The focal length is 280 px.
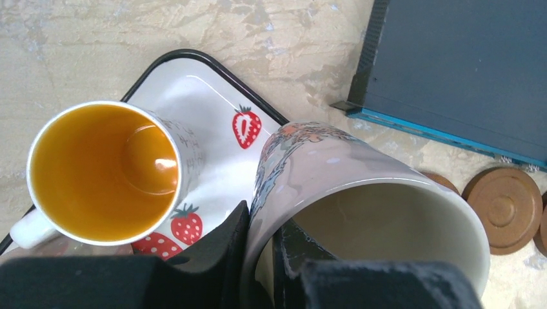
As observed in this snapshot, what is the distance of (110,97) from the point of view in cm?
27.4

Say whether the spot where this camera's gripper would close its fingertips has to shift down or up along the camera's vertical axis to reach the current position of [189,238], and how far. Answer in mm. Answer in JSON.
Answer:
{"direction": "down", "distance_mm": 61}

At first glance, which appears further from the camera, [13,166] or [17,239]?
[13,166]

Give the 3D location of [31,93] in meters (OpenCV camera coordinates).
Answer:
(-0.237, -0.062, 0.264)

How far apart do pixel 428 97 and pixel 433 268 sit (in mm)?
287

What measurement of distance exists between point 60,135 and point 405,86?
0.285m

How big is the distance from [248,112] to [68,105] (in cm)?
17.6

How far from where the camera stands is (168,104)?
0.909ft

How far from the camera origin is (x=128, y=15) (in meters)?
0.272

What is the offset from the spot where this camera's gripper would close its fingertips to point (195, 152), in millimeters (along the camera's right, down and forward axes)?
(-62, -29, 87)

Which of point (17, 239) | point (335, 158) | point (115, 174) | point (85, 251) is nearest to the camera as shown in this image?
point (335, 158)

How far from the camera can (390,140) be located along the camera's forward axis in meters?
0.321

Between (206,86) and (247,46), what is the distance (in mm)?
61

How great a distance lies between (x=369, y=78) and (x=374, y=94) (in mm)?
16

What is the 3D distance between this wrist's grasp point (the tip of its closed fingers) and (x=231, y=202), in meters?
0.154

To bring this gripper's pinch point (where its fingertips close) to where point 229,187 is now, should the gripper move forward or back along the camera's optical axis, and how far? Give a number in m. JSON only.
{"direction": "forward", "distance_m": 0.145}

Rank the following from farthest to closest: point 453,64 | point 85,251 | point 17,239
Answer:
point 453,64 → point 85,251 → point 17,239

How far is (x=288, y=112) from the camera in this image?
301 mm

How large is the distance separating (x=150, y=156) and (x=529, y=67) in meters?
0.405

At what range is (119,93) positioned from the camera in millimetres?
275

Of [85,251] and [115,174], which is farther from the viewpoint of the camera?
[115,174]

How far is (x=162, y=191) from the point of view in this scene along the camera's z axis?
0.275m

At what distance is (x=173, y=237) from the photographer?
0.288 m

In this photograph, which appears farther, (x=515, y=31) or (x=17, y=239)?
(x=515, y=31)

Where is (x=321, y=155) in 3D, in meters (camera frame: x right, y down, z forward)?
(0.019, -0.001, 0.117)

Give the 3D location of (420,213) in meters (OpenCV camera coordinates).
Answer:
(0.066, 0.026, 0.127)

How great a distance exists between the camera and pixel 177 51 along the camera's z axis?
0.270 meters
